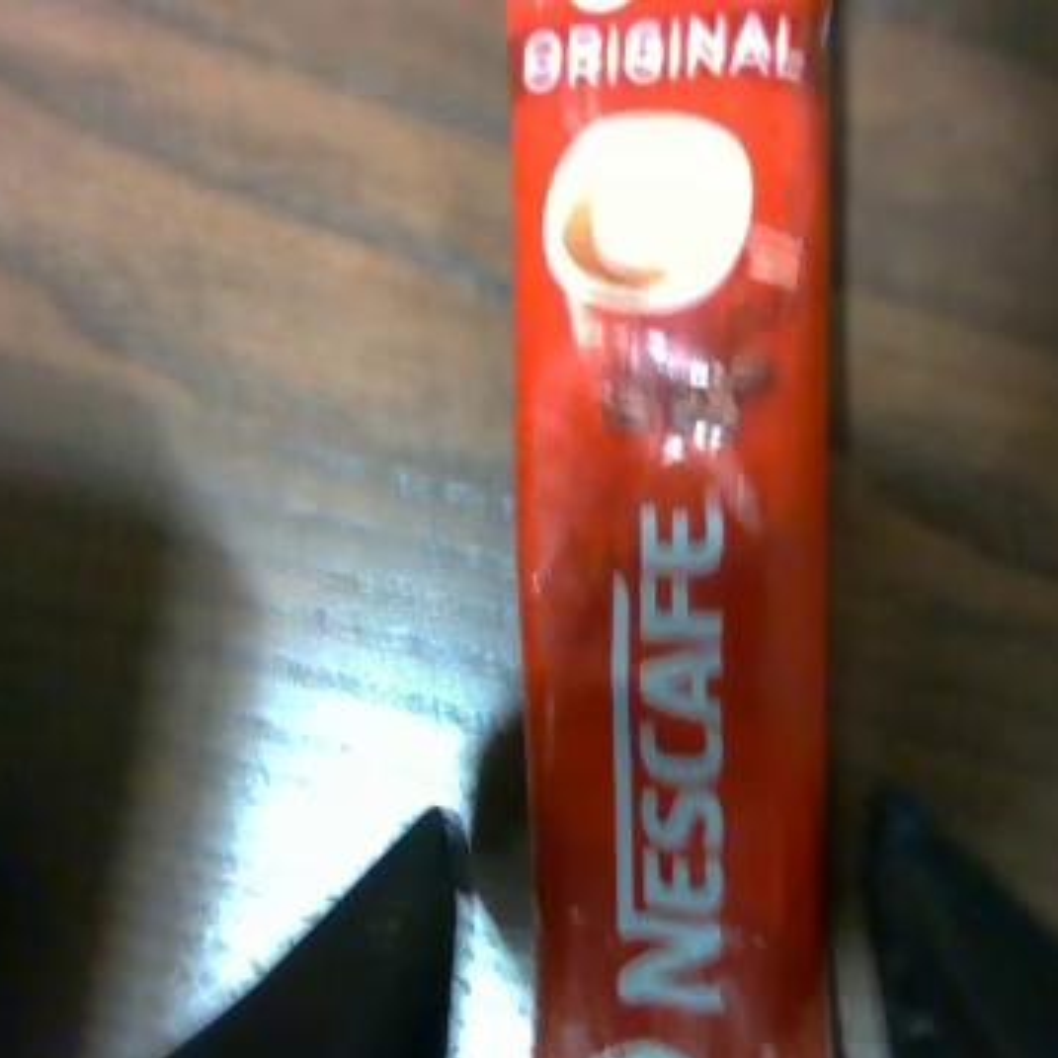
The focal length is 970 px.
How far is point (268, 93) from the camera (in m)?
0.098
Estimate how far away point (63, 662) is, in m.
0.104
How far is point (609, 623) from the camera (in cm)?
8.5
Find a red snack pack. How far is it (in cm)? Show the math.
Pixel: (665, 87)
Edges: (520, 533), (825, 533)
Size in pixels = 825 - 520 = 305 px
Physical size ≈ 2.8 cm
Distance = focal length × physical size / size in pixels = 970 × 2.8 / 305 = 8.9 cm
